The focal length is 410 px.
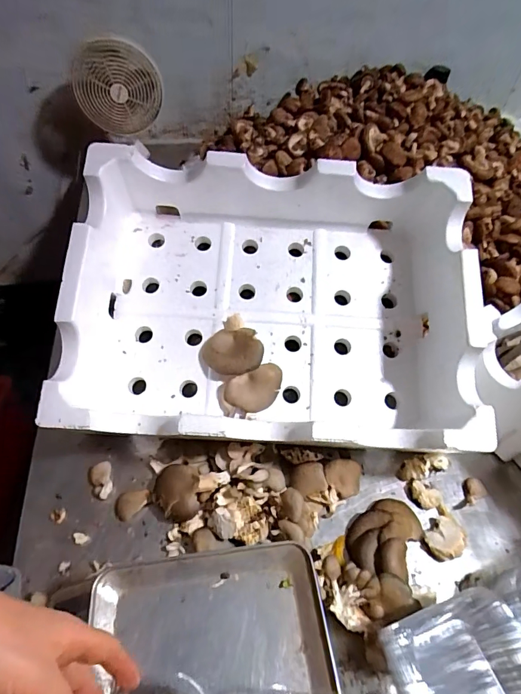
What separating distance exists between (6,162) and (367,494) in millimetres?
1302

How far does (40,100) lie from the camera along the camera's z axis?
1096 millimetres

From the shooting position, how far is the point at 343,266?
0.73 meters

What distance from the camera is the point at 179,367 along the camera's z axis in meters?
0.67

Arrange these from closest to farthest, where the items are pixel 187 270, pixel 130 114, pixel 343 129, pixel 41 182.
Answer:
1. pixel 187 270
2. pixel 343 129
3. pixel 130 114
4. pixel 41 182

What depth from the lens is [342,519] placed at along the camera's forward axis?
59.6cm

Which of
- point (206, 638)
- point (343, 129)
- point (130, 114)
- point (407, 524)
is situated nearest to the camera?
point (206, 638)

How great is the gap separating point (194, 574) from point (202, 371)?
0.30m

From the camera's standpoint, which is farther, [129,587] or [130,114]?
[130,114]

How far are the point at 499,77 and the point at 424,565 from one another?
1.40 metres

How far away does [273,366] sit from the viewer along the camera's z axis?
0.64 m

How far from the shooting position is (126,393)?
0.66 meters

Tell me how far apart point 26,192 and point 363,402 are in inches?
47.29

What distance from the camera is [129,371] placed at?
26.13 inches

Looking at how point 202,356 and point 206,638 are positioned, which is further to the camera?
point 202,356

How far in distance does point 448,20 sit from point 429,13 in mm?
65

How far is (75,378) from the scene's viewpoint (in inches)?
25.20

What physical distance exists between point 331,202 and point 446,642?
24.28 inches

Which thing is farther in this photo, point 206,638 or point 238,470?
point 238,470

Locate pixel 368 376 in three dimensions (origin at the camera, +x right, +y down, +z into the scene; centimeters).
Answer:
(17.8, 4.9, 67.8)

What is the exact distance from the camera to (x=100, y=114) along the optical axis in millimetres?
1075

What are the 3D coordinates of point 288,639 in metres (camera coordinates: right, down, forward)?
(0.029, 0.299, 0.420)

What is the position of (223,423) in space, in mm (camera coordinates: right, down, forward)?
(-46, 96, 518)
